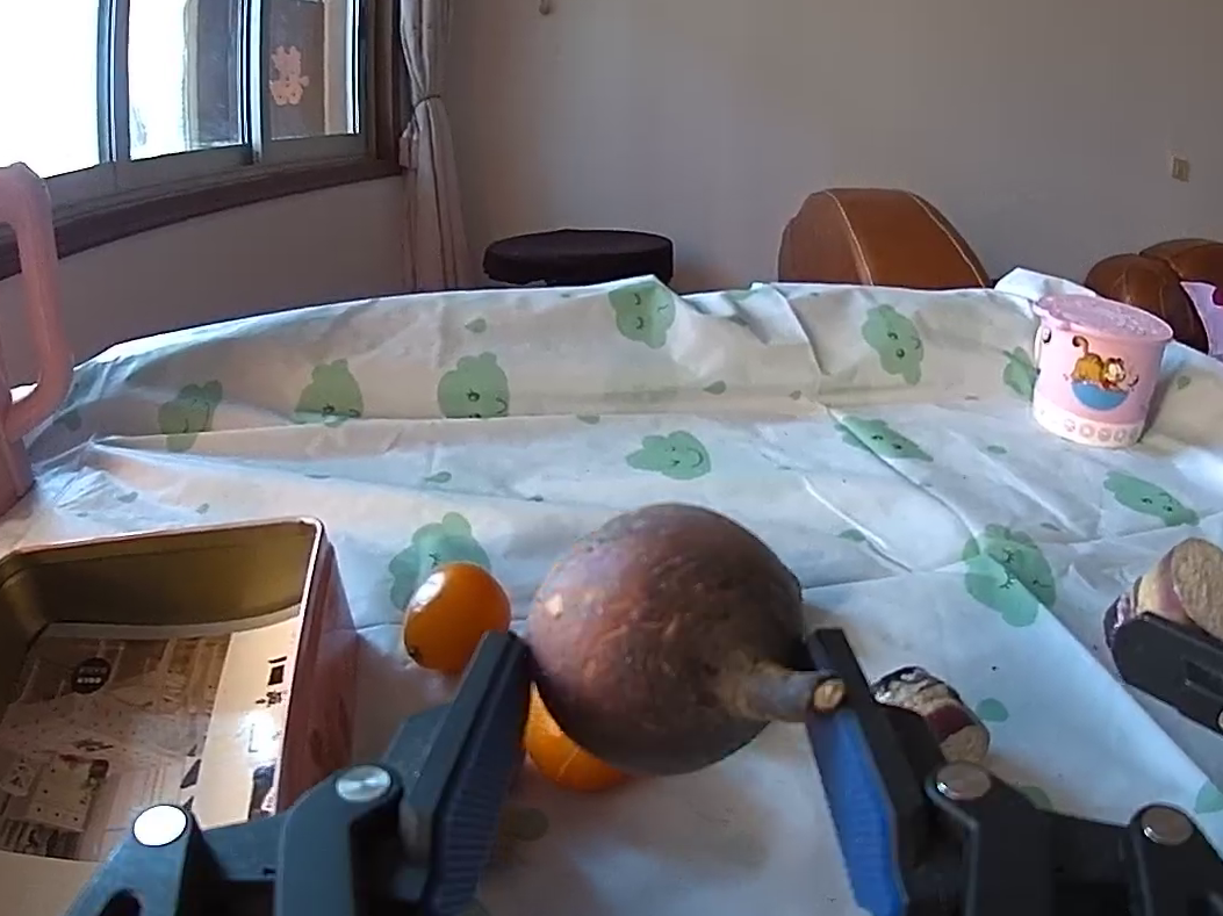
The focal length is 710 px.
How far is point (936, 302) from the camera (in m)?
0.51
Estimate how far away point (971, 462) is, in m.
0.38
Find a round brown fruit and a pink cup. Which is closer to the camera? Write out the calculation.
Round brown fruit: at (661, 634), depth: about 10.5 cm
Pink cup: at (1093, 351), depth: about 38.9 cm
Compare the depths: 10.5 < 38.9
Answer: round brown fruit
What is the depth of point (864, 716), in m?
0.09
